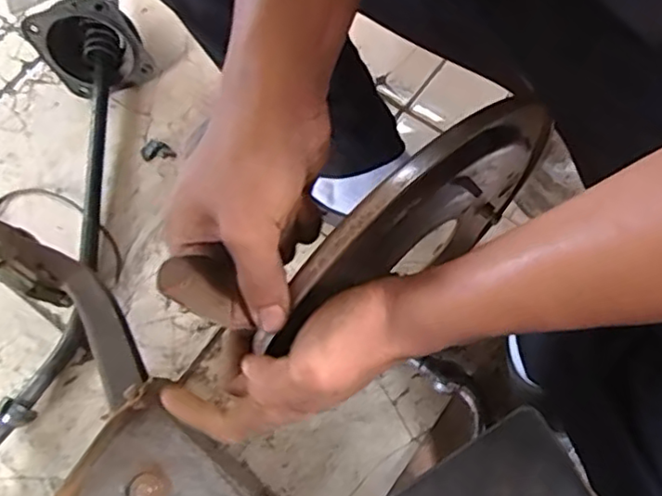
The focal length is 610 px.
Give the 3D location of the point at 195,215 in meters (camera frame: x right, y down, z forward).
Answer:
(-0.065, -0.016, 0.326)

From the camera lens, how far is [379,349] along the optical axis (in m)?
0.321

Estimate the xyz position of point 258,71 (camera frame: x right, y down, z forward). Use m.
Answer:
(-0.033, -0.086, 0.310)

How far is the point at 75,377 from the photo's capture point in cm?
65.5

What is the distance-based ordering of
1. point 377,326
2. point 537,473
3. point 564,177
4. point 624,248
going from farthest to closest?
1. point 564,177
2. point 537,473
3. point 377,326
4. point 624,248

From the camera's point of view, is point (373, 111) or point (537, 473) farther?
point (373, 111)

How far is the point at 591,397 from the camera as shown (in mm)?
384

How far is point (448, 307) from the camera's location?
0.307 m

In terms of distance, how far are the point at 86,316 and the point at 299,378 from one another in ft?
1.166

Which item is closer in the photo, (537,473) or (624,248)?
(624,248)

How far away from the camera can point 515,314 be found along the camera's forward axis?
0.291 metres

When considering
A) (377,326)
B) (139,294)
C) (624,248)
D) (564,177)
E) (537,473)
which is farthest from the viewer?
(139,294)

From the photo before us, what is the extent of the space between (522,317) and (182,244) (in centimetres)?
18.3

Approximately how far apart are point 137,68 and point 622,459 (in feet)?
2.119

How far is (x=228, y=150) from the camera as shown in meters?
0.312

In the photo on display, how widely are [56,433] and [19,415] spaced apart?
3.5 centimetres

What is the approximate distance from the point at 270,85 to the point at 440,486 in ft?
1.063

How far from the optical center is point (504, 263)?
298 mm

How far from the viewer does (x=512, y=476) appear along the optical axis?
1.472 feet

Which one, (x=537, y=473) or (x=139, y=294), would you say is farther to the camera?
(x=139, y=294)

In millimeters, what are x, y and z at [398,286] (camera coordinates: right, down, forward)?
(38, 21, 330)

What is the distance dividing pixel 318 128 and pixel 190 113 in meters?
0.432

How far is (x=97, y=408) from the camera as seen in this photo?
646mm
